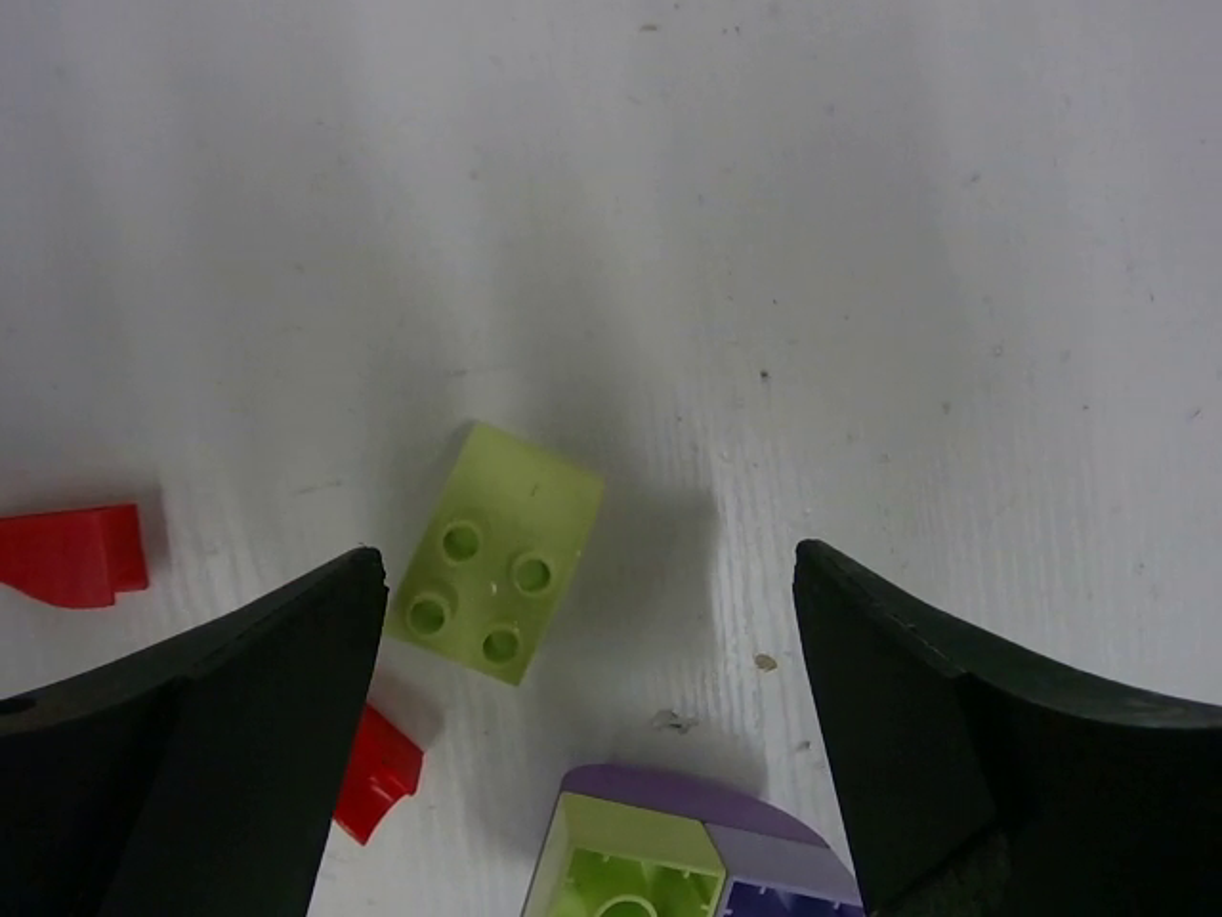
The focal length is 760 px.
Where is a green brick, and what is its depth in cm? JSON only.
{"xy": [499, 554], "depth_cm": 15.6}
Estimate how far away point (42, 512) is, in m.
0.160
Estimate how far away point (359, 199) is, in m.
0.166
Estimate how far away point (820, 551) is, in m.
0.136
